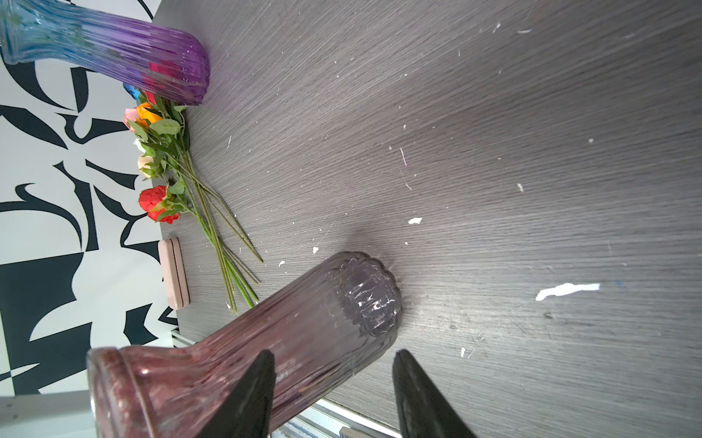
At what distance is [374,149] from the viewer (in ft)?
0.81

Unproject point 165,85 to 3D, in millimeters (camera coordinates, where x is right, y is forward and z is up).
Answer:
(-288, 405, 208)

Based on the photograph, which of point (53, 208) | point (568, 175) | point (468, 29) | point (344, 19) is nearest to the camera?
point (568, 175)

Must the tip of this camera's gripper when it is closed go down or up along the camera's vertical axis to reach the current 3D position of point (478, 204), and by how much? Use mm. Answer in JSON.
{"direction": "up", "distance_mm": 63}

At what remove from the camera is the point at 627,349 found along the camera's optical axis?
152mm

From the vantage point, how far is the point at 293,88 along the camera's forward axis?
12.14 inches

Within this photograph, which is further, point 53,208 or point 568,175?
point 53,208

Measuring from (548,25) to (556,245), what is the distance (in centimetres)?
13.4

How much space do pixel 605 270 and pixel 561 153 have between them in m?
0.07

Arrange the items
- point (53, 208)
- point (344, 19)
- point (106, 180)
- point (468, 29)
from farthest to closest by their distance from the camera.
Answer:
1. point (106, 180)
2. point (53, 208)
3. point (344, 19)
4. point (468, 29)

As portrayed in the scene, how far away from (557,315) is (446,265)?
0.257ft

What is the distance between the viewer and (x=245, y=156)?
0.40 m

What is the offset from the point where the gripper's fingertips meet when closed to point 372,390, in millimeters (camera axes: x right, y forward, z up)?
(36, 195, -136)

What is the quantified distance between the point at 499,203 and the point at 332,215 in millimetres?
169

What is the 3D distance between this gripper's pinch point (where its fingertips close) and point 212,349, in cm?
10.5

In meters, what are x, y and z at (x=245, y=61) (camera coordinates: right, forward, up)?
(-0.141, 0.364, 0.221)

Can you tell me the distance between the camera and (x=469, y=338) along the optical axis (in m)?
0.21

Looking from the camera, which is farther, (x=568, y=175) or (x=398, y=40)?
(x=398, y=40)

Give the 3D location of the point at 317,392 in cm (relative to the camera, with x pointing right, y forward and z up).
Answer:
(-1.6, 17.4, -11.4)

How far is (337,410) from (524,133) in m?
0.36

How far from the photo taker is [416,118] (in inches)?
8.56

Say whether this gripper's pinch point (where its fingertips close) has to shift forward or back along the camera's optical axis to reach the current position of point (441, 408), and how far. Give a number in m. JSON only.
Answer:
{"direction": "back", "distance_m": 0.030}

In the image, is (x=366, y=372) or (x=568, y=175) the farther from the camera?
(x=366, y=372)

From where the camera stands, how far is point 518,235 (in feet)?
0.59

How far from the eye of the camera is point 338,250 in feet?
0.97

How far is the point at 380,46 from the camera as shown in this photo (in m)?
0.23

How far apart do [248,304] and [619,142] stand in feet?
1.60
